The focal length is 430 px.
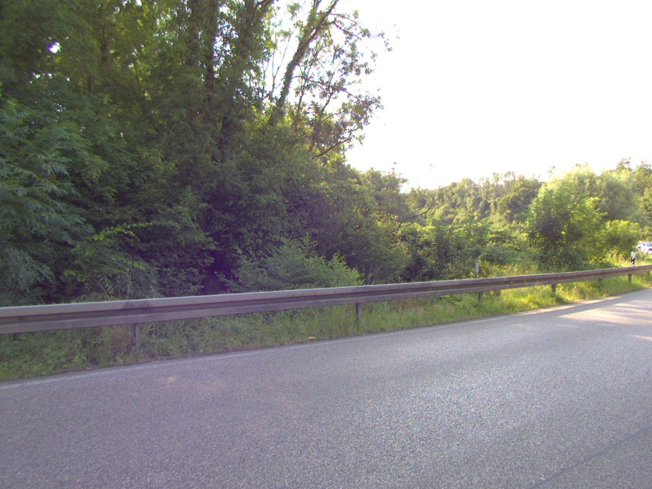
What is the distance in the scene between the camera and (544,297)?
12253 mm

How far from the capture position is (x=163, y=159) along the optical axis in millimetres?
13240

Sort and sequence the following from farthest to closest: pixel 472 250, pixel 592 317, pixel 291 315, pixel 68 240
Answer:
pixel 472 250 > pixel 592 317 > pixel 68 240 > pixel 291 315

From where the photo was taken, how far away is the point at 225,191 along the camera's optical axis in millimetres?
15411

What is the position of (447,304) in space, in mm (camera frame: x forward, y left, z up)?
(9901, -2705, -1295)

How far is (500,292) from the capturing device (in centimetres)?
1128

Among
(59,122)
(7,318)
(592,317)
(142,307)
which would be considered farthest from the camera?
(592,317)

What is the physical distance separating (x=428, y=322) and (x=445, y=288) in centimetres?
131

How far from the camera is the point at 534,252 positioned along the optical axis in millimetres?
19277

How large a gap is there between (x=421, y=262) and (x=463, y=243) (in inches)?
86.7

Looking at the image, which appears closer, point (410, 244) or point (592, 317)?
point (592, 317)

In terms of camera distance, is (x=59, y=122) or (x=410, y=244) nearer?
(x=59, y=122)

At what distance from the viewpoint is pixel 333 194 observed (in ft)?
56.8

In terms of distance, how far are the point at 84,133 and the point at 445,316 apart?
339 inches

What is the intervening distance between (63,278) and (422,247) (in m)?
18.1

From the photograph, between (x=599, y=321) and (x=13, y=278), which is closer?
(x=13, y=278)

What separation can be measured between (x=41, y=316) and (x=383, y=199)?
2195 centimetres

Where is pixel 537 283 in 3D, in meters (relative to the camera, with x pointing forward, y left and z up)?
(13.19, -6.20, -1.11)

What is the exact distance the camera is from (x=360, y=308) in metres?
9.10

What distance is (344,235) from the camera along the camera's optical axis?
59.6 feet

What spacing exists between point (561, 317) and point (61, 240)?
10786 millimetres

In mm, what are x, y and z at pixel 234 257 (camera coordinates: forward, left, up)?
(12204, 2648, -351)

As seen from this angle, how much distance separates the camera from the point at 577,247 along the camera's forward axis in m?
20.2
